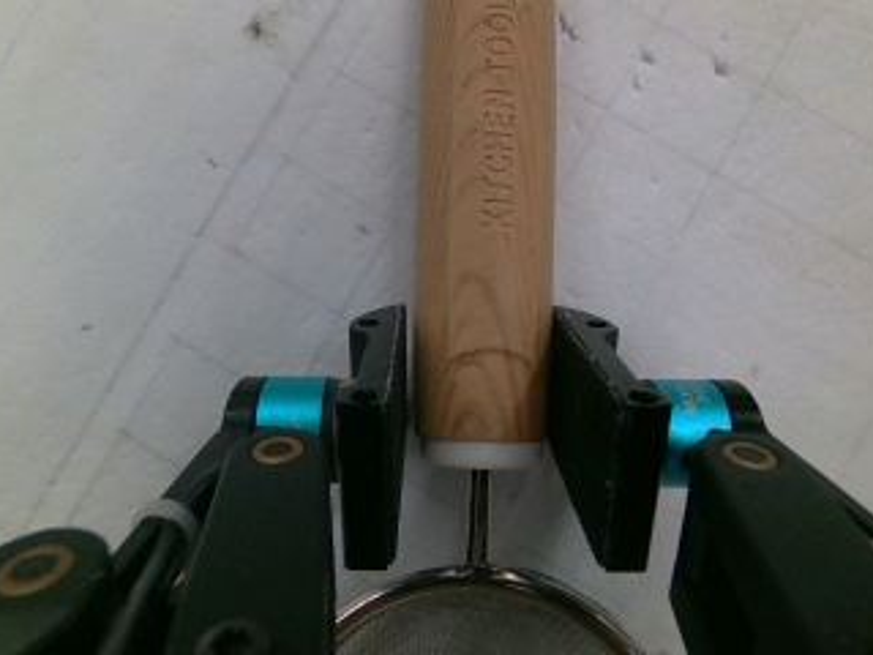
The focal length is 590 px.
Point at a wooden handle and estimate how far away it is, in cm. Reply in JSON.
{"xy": [489, 36], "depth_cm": 8.5}
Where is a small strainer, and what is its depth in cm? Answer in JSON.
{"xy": [473, 607], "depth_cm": 9.7}
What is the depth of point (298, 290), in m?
0.110
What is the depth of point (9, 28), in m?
0.112
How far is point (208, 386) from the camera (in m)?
0.109
